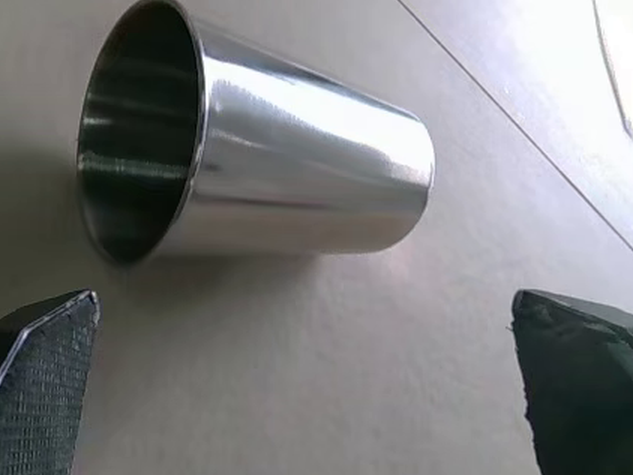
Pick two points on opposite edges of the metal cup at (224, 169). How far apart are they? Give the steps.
Real span ≈ 9.8 cm
Endpoints: (84, 102), (386, 248)
Span in the image = √((386 - 84)² + (248 - 102)²) = 335 px
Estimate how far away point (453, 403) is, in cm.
18.3
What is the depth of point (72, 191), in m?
0.146
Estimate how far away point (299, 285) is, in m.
0.174
